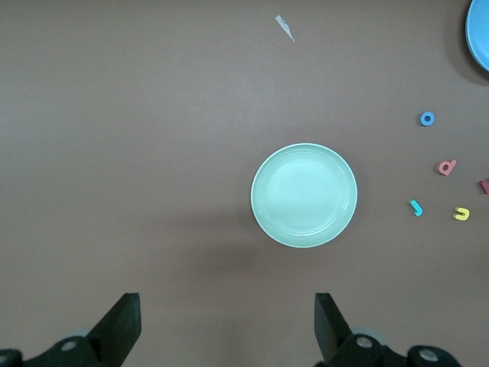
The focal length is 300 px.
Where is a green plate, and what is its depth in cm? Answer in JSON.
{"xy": [304, 183], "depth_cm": 56.8}
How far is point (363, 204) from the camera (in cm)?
57.6
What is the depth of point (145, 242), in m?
0.59
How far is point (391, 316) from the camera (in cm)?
60.5
